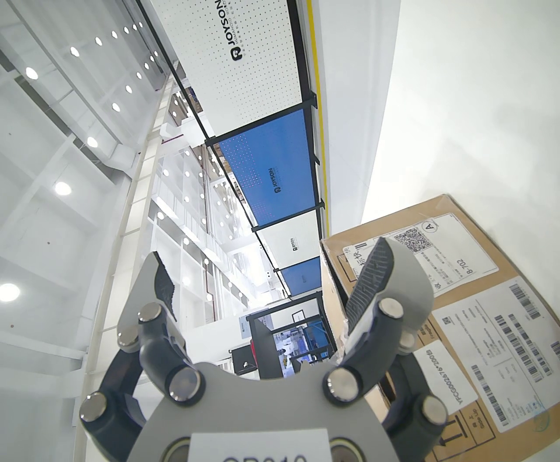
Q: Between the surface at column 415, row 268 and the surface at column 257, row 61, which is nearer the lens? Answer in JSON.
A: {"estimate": "surface at column 415, row 268"}
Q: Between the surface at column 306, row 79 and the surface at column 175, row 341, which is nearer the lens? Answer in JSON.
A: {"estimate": "surface at column 175, row 341"}
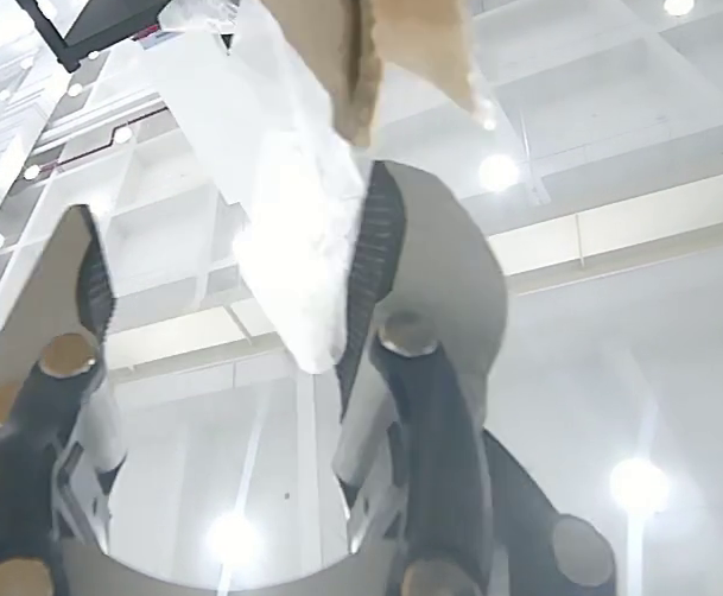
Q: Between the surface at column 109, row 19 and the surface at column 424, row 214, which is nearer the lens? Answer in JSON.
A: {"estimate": "surface at column 424, row 214"}
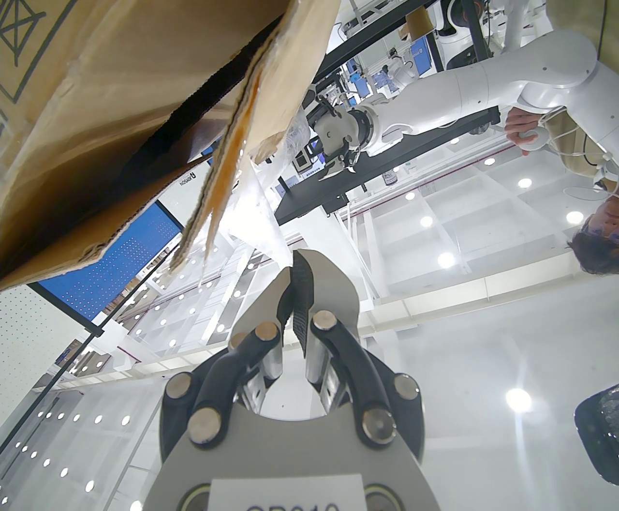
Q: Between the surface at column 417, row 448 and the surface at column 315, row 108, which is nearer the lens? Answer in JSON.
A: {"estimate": "surface at column 417, row 448"}
